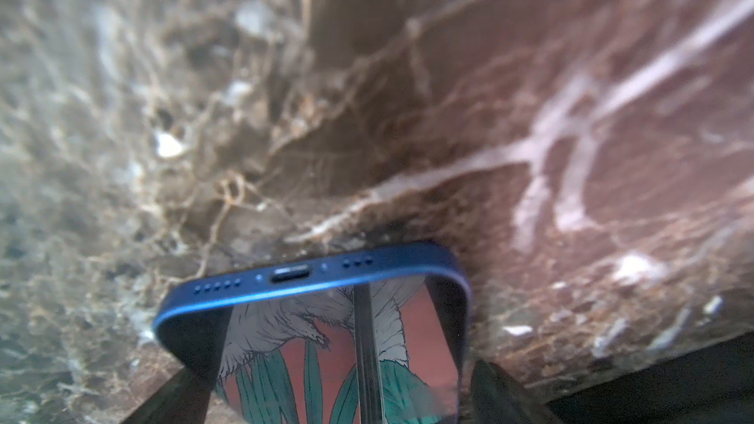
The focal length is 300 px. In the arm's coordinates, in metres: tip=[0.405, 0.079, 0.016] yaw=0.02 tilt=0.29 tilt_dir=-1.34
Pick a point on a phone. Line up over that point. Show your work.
Phone: pixel (327, 345)
Where the gripper would land: (338, 372)
Gap right in the picture ≈ -0.004 m
Gap up in the picture ≈ 0.021 m
Picture right, in the arm's axes = (cos(yaw), sin(yaw)) = (cos(0.02), sin(0.02)) = (1.000, 0.020)
Picture up, in the arm's axes = (-sin(yaw), cos(yaw)) = (-0.020, 1.000)
Move = gap right × picture right + gap up × picture up = -0.004 × (1.000, 0.020) + 0.021 × (-0.020, 1.000) = (-0.004, 0.021) m
New position = tip + move = (0.405, 0.079) + (-0.004, 0.021) = (0.401, 0.100) m
Length of the move = √((-0.004)² + 0.021²) = 0.021 m
Already lined up (within 0.02 m)? 0.021 ≥ 0.02, so no
